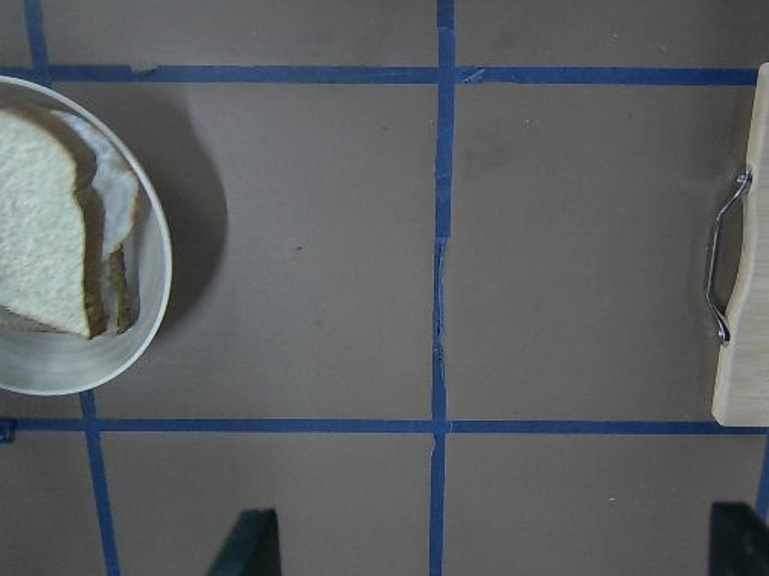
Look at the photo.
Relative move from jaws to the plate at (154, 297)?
left 19.5 cm, up 0.5 cm, forward 29.8 cm

